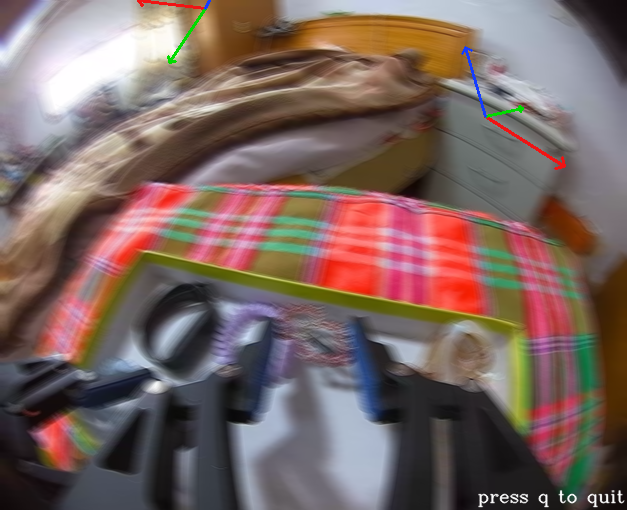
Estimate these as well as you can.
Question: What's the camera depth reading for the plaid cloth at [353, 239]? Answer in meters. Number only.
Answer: 0.184

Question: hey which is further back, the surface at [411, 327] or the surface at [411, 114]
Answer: surface at [411, 114]

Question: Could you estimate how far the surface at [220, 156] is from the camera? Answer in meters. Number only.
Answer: 0.360

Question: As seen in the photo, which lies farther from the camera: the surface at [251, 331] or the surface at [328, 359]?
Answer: surface at [251, 331]

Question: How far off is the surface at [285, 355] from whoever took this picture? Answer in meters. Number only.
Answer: 0.132

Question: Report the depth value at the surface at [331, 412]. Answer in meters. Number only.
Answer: 0.114

